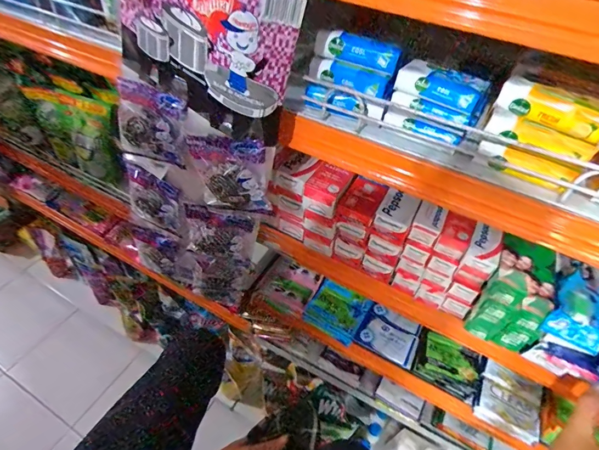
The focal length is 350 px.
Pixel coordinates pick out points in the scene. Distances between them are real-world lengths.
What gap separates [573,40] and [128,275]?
1204 millimetres

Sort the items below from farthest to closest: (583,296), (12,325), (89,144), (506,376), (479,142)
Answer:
(12,325) > (89,144) > (506,376) > (583,296) > (479,142)

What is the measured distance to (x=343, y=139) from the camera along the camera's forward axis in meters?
0.388

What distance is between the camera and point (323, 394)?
830 mm

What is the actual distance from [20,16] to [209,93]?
576 mm

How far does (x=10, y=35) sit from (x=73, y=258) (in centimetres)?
87.8

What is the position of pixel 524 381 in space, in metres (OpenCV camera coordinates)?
(0.368, 0.256, 0.567)

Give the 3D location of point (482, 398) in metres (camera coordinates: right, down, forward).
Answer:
(0.289, 0.273, 0.545)

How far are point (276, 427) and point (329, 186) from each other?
33.5 cm

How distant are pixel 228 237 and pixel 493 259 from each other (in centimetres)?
32.4

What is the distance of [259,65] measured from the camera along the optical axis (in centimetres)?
31.0

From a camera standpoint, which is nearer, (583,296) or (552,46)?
(552,46)

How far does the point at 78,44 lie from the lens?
1.945 ft

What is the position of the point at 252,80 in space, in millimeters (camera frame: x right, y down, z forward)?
(-44, -133, 318)

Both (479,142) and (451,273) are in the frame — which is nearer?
(479,142)

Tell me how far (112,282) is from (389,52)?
1123 millimetres

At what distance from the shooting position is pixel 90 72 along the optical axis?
2.199 ft

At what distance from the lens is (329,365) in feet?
2.429

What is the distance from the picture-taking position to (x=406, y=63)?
335mm

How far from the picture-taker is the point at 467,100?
310mm

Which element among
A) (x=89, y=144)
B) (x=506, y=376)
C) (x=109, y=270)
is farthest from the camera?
(x=109, y=270)

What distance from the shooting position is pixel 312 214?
0.469 meters
